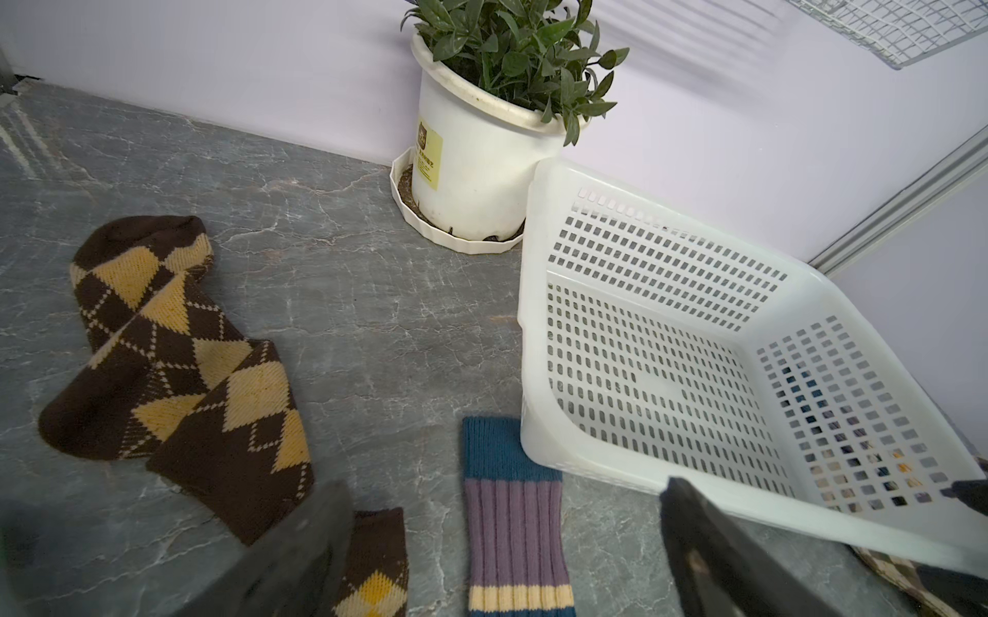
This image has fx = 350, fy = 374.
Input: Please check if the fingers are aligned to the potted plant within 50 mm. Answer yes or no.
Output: No
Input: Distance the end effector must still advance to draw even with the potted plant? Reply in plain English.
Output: The gripper's remaining advance to be level with the potted plant is 239 mm.
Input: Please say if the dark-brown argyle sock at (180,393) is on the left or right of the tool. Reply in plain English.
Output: For alignment with the dark-brown argyle sock at (180,393), the direction of travel is left.
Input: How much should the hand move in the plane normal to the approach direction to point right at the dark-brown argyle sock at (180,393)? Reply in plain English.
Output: The in-plane displacement from the gripper axis to the dark-brown argyle sock at (180,393) amounts to 181 mm left and 43 mm down.
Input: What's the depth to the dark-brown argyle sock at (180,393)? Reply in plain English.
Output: Looking through the camera, the dark-brown argyle sock at (180,393) is about 197 mm away.
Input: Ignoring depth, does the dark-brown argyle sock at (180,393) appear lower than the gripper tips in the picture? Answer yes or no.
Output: No.
